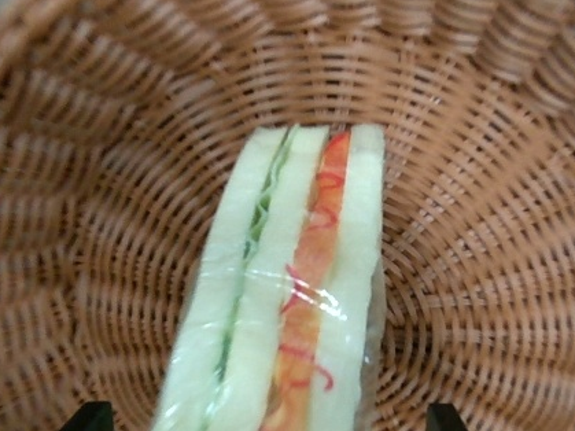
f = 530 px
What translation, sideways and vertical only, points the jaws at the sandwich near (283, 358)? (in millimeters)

right 4 millimetres, then up 27 millimetres

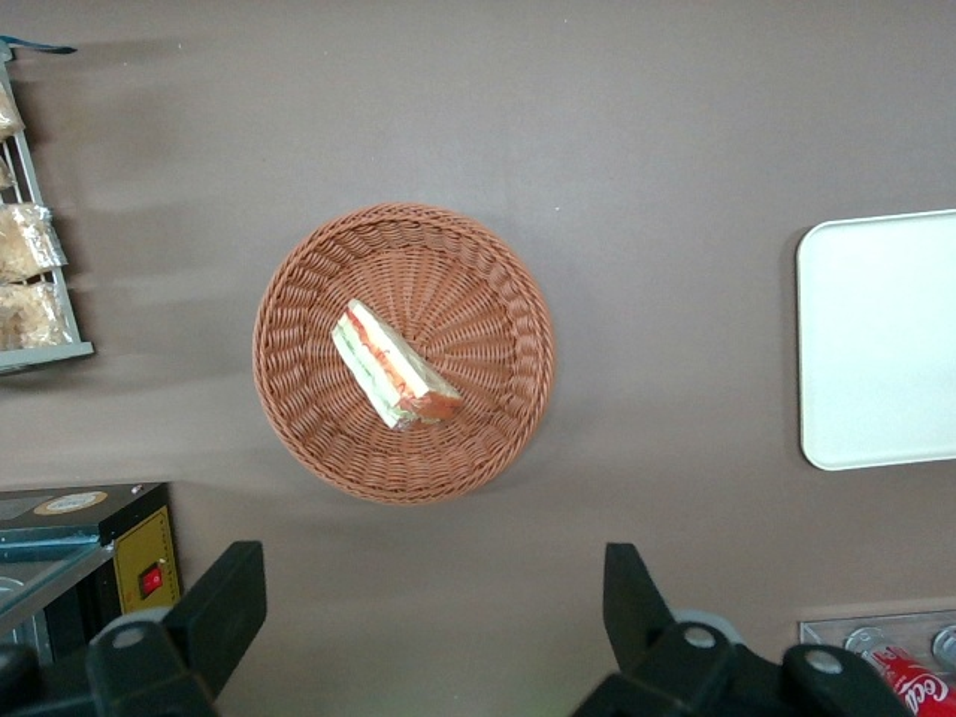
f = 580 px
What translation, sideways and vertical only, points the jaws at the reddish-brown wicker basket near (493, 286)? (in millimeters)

right 26 millimetres, then up 62 millimetres

